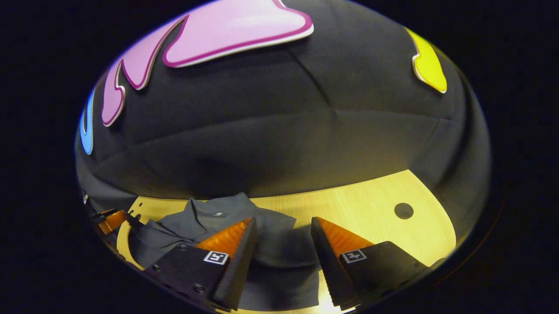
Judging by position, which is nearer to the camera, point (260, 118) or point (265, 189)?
point (260, 118)

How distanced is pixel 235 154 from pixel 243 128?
0.053 m

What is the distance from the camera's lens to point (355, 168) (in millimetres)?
263

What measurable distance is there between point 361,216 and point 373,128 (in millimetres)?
209

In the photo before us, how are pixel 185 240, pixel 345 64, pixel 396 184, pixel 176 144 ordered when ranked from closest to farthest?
1. pixel 345 64
2. pixel 176 144
3. pixel 185 240
4. pixel 396 184

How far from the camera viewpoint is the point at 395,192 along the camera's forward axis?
268 mm

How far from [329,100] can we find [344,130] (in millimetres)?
58

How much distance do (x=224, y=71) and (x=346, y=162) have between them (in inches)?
9.70

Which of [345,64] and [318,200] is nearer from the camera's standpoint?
[345,64]

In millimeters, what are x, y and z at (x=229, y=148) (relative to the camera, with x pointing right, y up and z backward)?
(-72, 19, -185)

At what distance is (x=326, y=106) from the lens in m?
0.145

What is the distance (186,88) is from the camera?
0.105m

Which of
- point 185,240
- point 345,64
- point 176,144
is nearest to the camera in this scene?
point 345,64

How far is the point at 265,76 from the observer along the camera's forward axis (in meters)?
0.113

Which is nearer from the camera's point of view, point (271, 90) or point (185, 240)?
point (271, 90)

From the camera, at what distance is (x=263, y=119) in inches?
6.09

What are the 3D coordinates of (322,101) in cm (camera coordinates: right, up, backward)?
(4.8, 7.5, -14.0)

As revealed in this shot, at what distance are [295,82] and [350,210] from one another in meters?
0.297

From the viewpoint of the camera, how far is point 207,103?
4.97 inches

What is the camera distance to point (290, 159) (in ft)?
0.711

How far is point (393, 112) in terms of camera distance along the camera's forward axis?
148 mm

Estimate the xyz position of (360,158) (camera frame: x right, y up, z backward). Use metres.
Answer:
(0.150, 0.005, -0.232)

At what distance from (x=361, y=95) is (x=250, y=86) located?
130 mm
